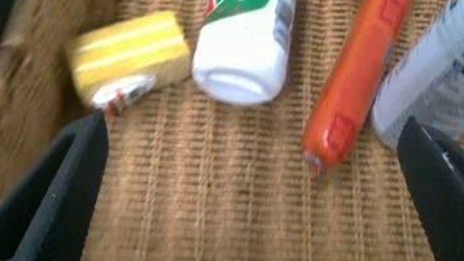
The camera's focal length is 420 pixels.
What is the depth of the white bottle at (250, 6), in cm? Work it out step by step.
Physical size ≈ 4.8 cm
Edges: (210, 0), (294, 13)
Apparent size = √((294 - 210)² + (13 - 0)²) = 85 px
Depth = focal length × physical size / apparent size = 420 × 4.8 / 85 = 23.7 cm
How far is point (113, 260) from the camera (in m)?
0.215
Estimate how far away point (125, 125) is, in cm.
24.4
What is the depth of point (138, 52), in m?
0.230
